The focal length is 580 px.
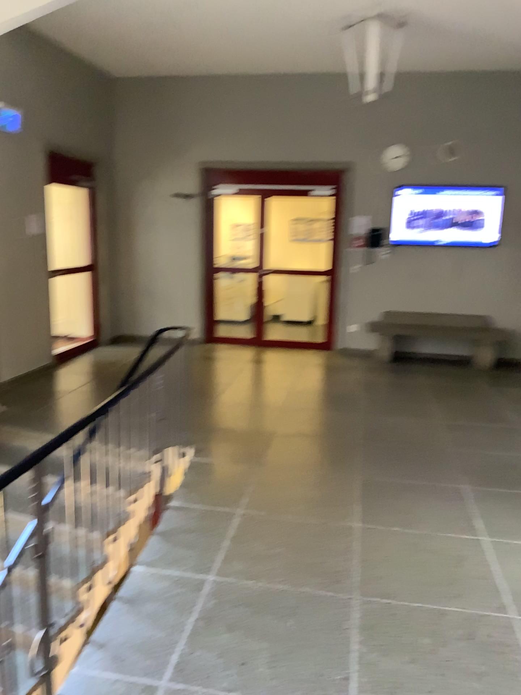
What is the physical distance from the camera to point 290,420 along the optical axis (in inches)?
192

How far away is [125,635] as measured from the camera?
2318mm

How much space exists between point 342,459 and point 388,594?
5.08ft

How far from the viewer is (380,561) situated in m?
2.87

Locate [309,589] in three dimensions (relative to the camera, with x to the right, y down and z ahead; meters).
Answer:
(0.23, 1.14, 2.64)

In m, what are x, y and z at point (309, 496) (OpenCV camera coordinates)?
(0.31, 0.96, 3.55)

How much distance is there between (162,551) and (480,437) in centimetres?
282

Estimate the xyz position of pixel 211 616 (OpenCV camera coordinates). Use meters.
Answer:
(-0.20, 1.17, 2.45)

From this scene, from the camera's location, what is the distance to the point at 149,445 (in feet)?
14.6

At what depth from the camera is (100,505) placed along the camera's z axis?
13.0 feet

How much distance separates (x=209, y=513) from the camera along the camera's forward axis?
130 inches

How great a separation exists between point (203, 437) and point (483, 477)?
79.9 inches

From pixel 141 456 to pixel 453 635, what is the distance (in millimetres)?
2601

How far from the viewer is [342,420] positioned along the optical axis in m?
4.91

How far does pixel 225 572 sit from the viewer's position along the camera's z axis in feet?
9.03

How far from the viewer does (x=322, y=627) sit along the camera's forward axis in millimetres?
2396

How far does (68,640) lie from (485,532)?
224 centimetres
